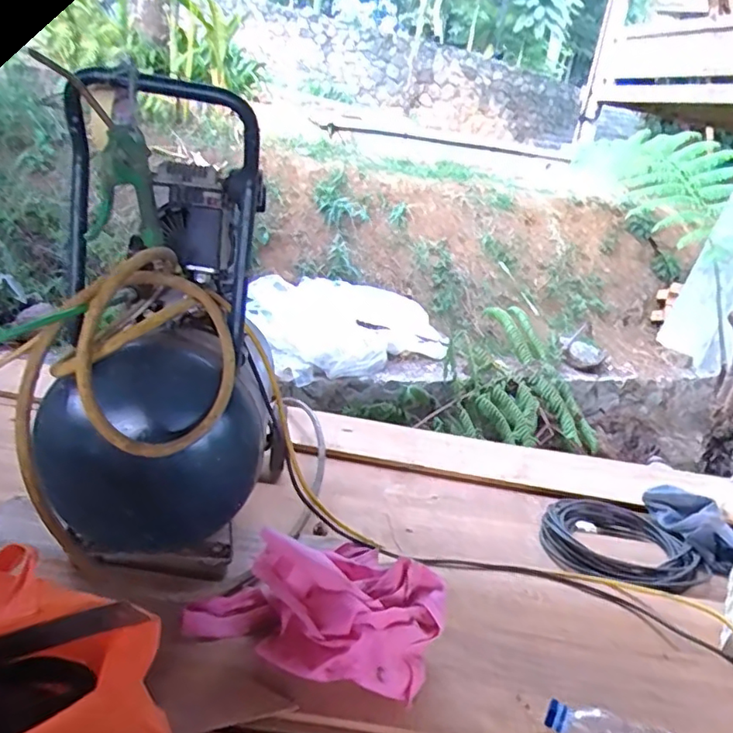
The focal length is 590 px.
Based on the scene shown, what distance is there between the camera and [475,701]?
0.73m

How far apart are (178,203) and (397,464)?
808 mm

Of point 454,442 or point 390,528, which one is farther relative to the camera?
point 454,442

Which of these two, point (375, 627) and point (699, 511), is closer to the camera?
point (375, 627)

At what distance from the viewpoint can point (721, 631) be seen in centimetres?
94.2

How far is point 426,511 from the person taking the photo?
4.123 ft

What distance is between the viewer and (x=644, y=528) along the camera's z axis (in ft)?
4.15

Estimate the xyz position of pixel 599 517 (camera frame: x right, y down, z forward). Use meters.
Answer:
(0.507, 0.330, 1.277)

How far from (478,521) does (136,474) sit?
725mm

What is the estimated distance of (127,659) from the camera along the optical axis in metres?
0.47

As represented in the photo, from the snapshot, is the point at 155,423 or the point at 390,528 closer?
the point at 155,423

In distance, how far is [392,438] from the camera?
154.8 centimetres

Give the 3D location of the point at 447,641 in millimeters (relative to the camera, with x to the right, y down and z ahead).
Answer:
(113, 384, 817)

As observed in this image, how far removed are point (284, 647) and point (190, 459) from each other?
27.9cm

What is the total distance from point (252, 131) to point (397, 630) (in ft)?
2.03

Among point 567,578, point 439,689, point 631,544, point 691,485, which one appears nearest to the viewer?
point 439,689

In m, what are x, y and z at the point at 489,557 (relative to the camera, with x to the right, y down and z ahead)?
(0.232, 0.360, 1.105)

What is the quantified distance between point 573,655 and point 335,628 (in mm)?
381

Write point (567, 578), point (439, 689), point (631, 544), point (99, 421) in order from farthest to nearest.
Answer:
point (631, 544), point (567, 578), point (439, 689), point (99, 421)

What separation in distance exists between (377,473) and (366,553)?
1.332ft

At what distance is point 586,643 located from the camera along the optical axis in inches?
34.16

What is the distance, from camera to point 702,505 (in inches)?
47.78

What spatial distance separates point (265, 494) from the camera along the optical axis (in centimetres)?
125.7
